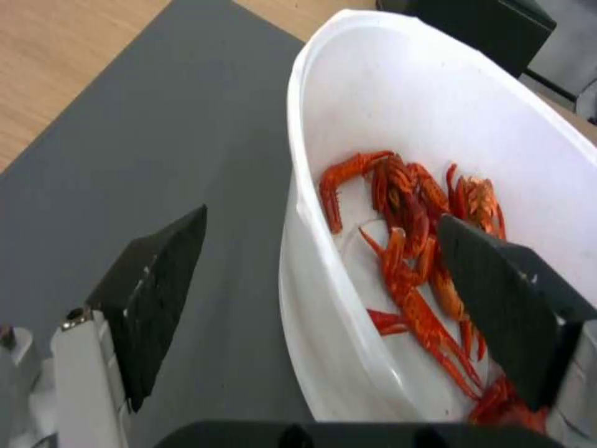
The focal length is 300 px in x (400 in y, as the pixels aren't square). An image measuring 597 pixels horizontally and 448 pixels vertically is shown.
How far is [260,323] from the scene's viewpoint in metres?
0.168

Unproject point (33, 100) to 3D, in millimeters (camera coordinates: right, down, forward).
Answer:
(-164, -60, 187)

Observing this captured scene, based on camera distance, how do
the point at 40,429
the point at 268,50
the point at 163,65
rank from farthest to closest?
the point at 268,50, the point at 163,65, the point at 40,429

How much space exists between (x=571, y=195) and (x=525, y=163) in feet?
0.098

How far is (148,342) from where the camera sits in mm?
86

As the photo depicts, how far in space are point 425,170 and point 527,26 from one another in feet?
1.032

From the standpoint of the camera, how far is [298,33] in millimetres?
348

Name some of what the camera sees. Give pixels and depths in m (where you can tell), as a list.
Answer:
- white wall (324,298)
- red crayfish shells (410,248): 0.198 m
- dark grey rectangular mat (124,155): 0.190 m

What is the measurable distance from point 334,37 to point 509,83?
13.4 cm

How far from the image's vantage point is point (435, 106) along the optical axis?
21.2 cm

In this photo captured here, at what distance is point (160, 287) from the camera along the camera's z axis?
92 mm

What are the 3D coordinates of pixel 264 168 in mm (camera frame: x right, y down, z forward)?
(-24, -32, 224)

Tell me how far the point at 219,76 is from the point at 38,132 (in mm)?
130

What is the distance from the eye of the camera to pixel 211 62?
0.865 feet

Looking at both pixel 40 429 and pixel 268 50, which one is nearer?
pixel 40 429

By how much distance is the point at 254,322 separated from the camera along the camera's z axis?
16.7 cm

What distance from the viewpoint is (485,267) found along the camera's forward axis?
3.82 inches

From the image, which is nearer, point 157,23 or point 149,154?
point 149,154
